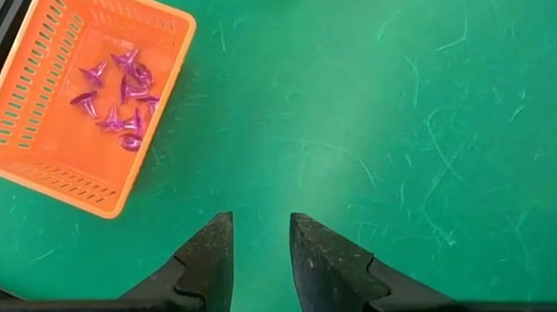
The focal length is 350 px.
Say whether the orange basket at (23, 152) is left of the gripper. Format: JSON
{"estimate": true}
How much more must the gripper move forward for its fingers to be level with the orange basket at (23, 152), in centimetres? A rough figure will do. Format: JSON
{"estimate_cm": 17}
